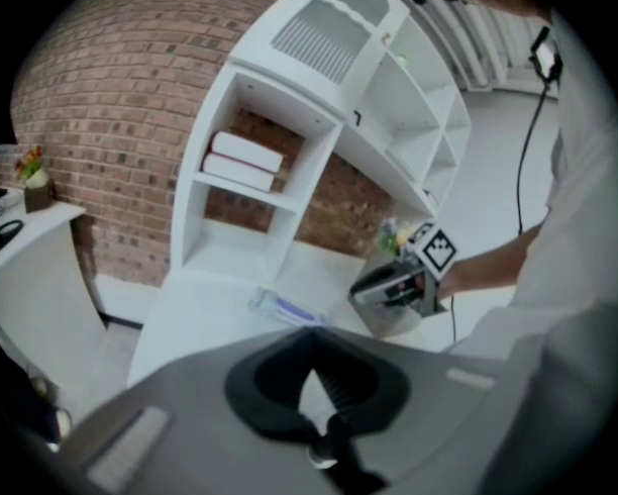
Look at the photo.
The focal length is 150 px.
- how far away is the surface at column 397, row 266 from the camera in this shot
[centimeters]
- Approximately 25.4 centimeters.
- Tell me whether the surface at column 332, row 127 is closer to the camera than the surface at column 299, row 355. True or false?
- false
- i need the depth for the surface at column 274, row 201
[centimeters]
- I'd say 36.0 centimeters.
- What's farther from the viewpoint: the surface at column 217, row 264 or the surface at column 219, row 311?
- I think the surface at column 217, row 264.
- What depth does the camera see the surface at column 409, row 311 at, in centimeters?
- 38.2 centimeters, roughly.
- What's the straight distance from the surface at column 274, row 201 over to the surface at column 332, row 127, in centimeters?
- Close to 24.3 centimeters.
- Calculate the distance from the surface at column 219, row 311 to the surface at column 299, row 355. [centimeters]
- Estimated: 30.1 centimeters.
